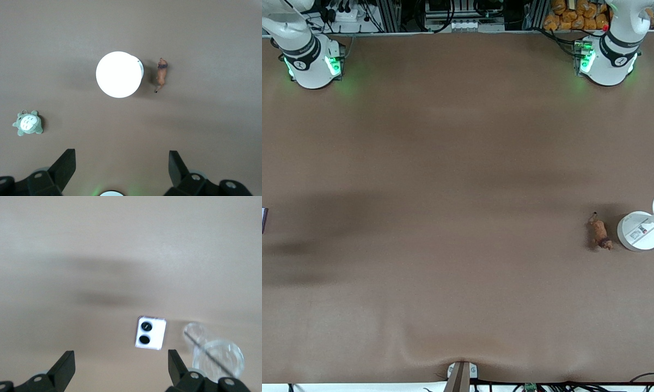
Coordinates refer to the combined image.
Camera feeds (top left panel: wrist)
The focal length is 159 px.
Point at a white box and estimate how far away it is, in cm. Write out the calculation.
Position in the image: (119, 74)
Edge pixels: (97, 66), (140, 83)
Size in pixels = √((140 - 97)² + (83 - 66)²) = 46 px
Real size ≈ 11.5 cm
Depth = focal length × real size / size in pixels = 159 × 11.5 / 46 = 39.8 cm
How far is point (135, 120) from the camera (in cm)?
65.5
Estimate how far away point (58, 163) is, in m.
0.123
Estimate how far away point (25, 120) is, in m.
0.614
